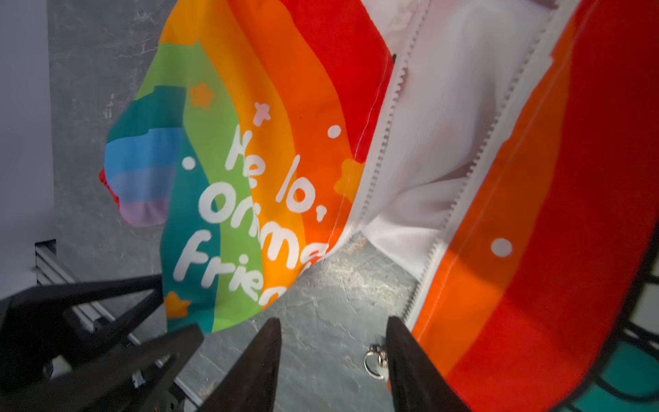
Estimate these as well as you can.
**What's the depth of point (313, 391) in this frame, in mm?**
217 mm.

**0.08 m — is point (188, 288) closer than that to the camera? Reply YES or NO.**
NO.

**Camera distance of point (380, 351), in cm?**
18.5 cm.

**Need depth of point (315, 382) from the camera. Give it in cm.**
21.5 cm.

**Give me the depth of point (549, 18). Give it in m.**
0.096 m.

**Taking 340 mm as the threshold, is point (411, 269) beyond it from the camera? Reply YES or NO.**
NO.

